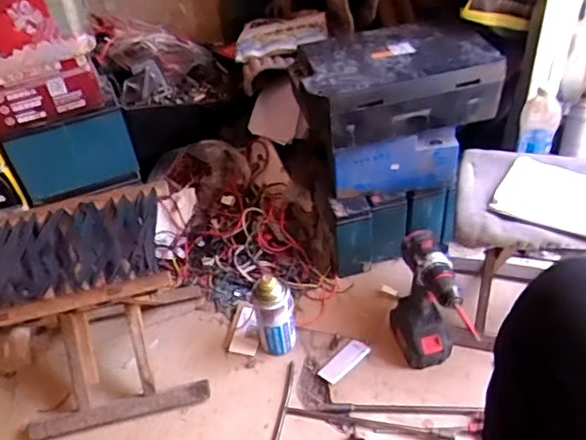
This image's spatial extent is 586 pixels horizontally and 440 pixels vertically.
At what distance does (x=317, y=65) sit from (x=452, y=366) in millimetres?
592

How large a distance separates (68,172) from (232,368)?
20.63 inches

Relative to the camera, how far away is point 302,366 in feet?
3.38

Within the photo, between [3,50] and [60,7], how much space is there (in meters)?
0.11

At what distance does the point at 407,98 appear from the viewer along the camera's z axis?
38.46 inches

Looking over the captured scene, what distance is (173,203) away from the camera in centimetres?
127.8

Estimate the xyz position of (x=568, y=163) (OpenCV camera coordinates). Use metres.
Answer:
(0.472, -0.096, 0.957)

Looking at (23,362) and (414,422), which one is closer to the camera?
(414,422)

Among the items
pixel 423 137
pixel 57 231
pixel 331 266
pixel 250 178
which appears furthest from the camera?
pixel 250 178

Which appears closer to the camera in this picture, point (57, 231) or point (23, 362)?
point (57, 231)

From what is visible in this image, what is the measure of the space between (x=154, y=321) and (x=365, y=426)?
0.45 meters

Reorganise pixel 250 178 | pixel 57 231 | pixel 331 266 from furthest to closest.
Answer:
pixel 250 178
pixel 331 266
pixel 57 231

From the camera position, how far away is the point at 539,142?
3.668 feet

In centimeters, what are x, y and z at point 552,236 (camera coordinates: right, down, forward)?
(38.4, 2.4, 83.0)

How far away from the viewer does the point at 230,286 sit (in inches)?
45.78

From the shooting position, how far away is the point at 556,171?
93.6cm

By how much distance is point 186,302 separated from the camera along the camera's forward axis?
1.15m

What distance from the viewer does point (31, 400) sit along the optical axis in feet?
3.27

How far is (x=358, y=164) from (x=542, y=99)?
380mm

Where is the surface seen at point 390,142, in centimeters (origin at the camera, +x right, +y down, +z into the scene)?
(18.0, -14.3, 103.5)

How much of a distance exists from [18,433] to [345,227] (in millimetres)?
677

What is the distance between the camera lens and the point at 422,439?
89.8cm

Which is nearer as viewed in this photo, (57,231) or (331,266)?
(57,231)
